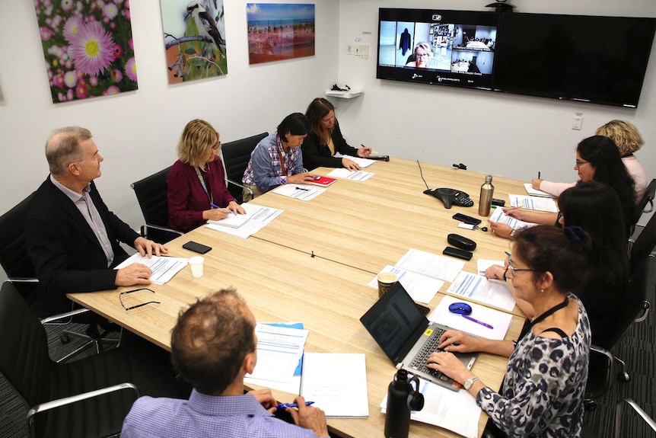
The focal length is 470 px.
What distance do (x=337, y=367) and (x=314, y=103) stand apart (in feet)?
9.46

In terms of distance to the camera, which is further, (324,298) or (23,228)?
(23,228)

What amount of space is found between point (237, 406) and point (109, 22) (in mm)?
3364

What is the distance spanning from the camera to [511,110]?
526 cm

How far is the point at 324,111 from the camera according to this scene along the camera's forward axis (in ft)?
13.5

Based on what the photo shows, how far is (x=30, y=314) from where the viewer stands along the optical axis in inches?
80.2

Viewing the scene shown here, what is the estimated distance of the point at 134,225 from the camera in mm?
4141

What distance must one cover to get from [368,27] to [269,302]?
4721 millimetres

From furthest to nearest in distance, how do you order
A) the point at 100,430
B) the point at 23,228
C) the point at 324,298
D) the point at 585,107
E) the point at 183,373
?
the point at 585,107
the point at 23,228
the point at 324,298
the point at 100,430
the point at 183,373

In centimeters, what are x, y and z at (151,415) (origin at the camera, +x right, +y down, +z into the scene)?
(-47, 53, 125)

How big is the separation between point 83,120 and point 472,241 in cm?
297

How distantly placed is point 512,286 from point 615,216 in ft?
2.37

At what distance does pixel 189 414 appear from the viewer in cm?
122

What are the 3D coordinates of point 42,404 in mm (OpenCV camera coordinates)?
(-1029, 669, 1686)

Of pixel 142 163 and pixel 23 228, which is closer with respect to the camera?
pixel 23 228

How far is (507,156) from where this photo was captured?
5.44 m

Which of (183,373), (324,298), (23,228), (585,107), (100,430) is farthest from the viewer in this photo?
(585,107)

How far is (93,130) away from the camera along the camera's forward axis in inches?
144

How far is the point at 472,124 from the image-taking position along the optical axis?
5.55 meters

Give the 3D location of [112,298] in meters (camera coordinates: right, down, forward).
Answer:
(-1.00, 0.37, 2.17)

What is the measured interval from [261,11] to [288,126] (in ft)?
6.54

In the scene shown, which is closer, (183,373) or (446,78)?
(183,373)

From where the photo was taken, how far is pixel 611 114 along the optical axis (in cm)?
476
